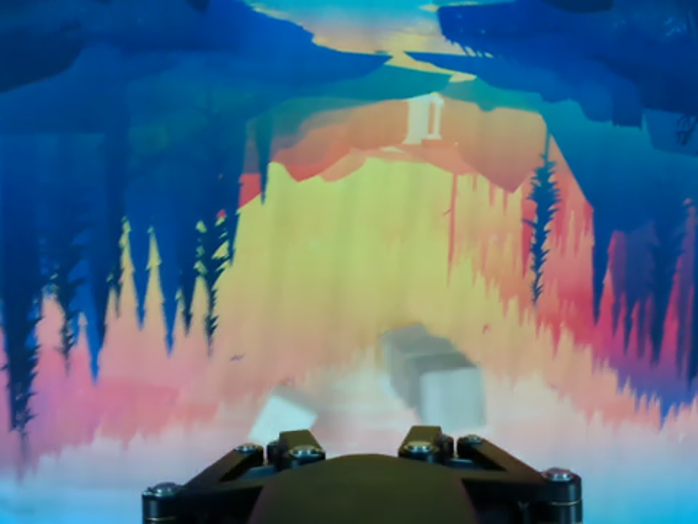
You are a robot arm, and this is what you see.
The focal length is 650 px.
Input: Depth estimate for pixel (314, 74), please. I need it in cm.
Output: 40.3 cm or so.
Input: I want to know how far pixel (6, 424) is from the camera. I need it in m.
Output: Maybe 0.410 m.
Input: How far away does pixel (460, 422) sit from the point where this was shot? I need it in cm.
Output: Estimated at 31.0 cm.
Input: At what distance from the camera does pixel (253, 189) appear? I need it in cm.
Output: Roughly 40.7 cm.
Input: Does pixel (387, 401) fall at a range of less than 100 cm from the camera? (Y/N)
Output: Y
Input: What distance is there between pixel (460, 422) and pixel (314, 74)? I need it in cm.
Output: It's about 22.4 cm.
